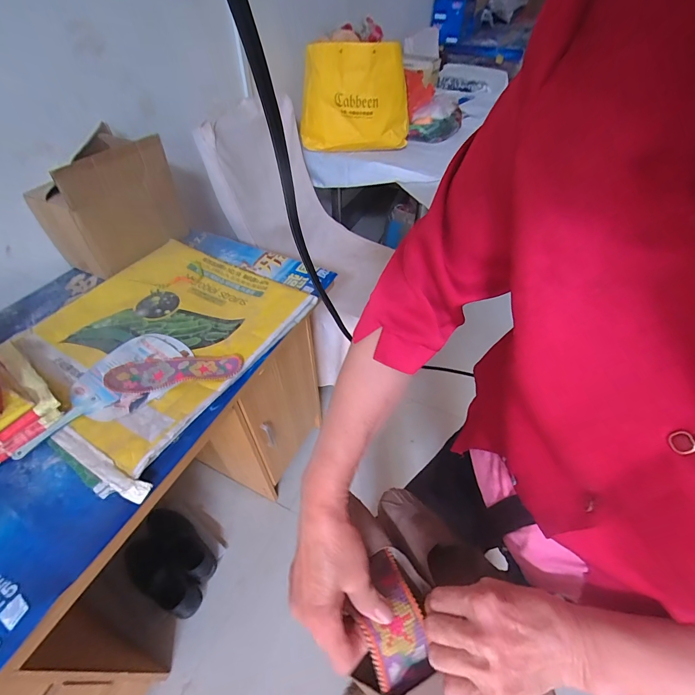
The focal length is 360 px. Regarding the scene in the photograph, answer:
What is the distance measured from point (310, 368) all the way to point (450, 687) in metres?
0.945

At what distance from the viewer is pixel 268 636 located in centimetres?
97.8

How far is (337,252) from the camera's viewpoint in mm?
1295

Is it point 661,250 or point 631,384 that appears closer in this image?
point 661,250

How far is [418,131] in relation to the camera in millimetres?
1314

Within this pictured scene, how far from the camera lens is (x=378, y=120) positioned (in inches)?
46.68

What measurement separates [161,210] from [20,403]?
2.039ft

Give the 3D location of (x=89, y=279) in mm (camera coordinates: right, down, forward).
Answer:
(-615, -162, 854)

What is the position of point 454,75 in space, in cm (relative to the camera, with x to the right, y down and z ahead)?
(54.2, -137.8, 181.1)

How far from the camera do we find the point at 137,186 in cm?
85.0

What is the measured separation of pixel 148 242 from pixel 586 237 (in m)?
1.043

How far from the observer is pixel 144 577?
3.166 feet

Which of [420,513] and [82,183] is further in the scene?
[82,183]

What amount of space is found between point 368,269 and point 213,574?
1.071 metres

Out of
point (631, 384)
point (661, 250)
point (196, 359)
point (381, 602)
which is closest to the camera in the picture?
point (661, 250)

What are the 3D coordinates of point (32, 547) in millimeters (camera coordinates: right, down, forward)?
(-407, 258, 462)

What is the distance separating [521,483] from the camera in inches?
12.18

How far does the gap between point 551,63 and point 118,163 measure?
86.9 cm

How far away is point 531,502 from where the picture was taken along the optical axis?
0.300m

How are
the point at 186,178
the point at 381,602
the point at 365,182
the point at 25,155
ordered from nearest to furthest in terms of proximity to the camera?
1. the point at 381,602
2. the point at 25,155
3. the point at 186,178
4. the point at 365,182

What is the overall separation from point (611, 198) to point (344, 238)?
1207 millimetres

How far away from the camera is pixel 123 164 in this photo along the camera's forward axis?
779 mm

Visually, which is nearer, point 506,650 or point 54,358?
point 506,650
